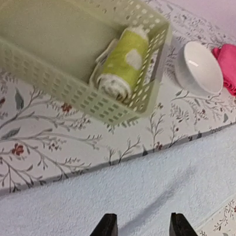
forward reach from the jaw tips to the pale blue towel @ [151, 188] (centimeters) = 17.0
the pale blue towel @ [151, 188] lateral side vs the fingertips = right
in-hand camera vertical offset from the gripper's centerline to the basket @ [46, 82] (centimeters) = up 3.3
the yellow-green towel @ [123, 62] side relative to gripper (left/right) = left
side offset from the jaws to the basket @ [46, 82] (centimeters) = left 12.1
